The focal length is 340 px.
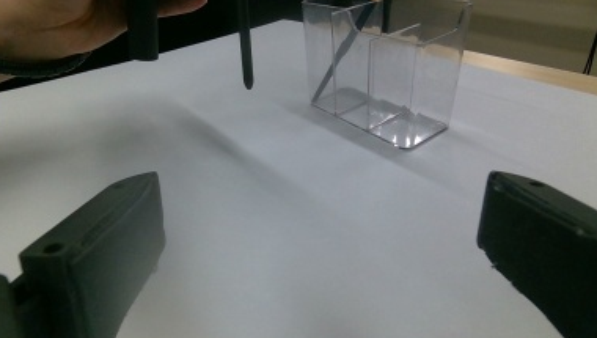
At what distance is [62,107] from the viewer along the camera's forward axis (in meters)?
0.409

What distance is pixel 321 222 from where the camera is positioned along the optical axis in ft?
0.718

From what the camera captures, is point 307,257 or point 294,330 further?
point 307,257

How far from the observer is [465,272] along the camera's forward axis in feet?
0.591

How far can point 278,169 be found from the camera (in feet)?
0.885

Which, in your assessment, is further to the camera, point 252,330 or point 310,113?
point 310,113

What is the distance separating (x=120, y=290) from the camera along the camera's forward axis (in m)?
0.064

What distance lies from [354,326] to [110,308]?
0.419ft

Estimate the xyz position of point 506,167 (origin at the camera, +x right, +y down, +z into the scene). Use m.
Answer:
(0.149, -0.001, 0.246)

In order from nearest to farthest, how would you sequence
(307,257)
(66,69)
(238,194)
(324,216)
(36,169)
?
(307,257)
(324,216)
(238,194)
(66,69)
(36,169)

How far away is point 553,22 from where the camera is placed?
1.212 m

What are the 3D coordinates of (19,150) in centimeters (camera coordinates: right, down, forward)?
(-27.8, -1.9, 33.0)

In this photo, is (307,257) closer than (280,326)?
No

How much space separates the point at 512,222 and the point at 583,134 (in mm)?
261

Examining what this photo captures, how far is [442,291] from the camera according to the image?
17.3 centimetres

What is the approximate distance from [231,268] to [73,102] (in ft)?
1.182

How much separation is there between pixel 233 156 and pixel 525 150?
0.229 metres

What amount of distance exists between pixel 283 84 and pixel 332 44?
0.414 ft

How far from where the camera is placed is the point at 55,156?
31.5 cm

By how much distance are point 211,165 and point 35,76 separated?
0.154m

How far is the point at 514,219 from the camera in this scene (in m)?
0.079

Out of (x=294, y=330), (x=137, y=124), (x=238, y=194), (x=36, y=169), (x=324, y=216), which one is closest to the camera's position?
(x=294, y=330)

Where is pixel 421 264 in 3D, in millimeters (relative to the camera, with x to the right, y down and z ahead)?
(67, 52, 187)
